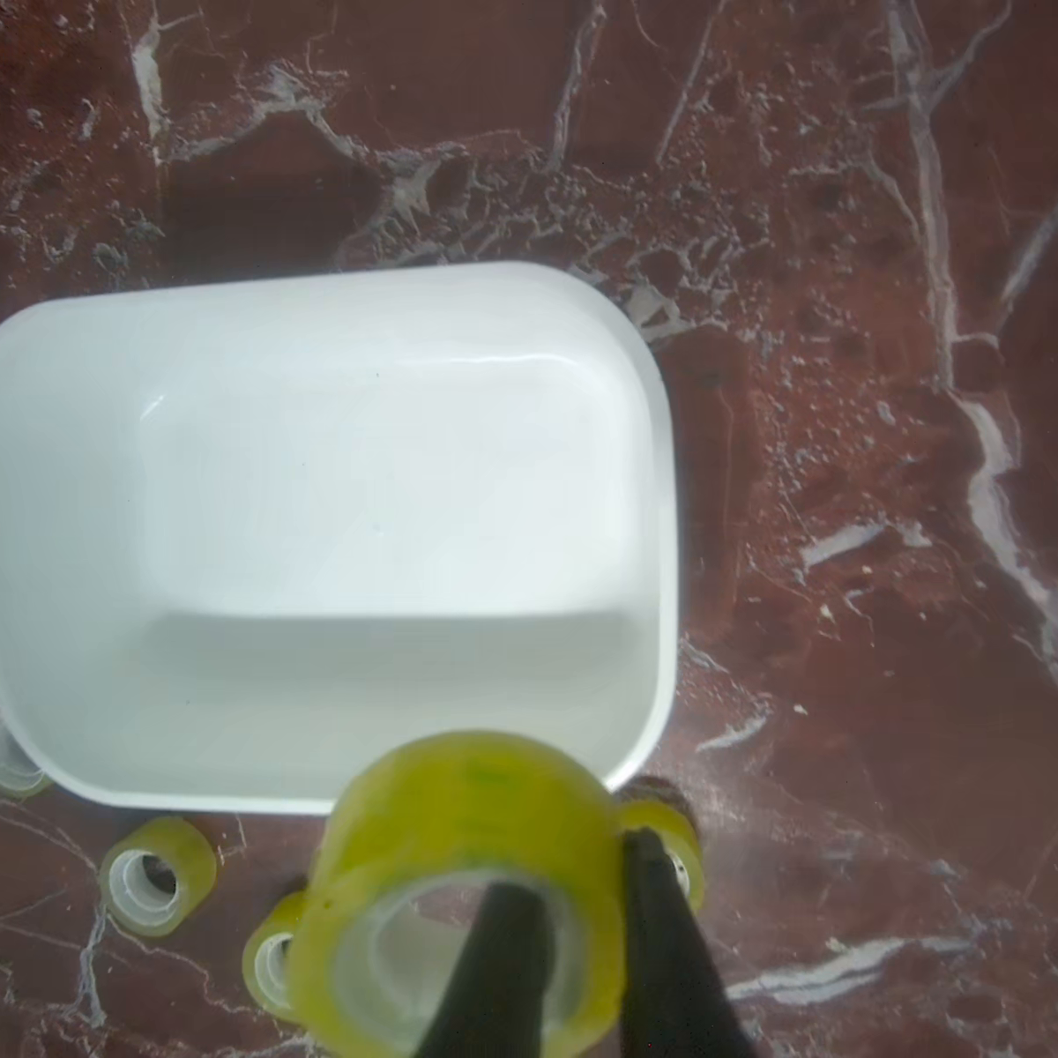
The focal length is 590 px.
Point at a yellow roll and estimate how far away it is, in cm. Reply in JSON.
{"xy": [142, 905], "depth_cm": 28.0}
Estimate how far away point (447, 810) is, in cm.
7.7
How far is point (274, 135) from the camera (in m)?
0.245
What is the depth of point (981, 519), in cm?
23.2
